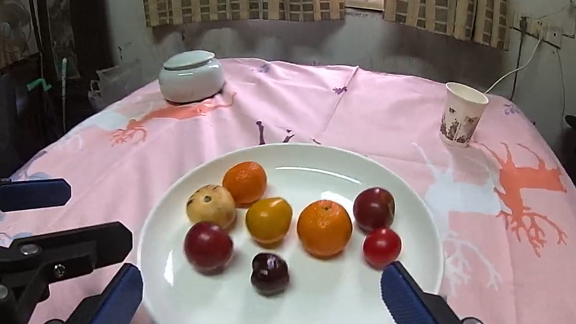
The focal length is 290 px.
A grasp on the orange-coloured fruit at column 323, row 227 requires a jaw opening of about 4 cm.
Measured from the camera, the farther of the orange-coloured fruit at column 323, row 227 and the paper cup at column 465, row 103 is the paper cup.
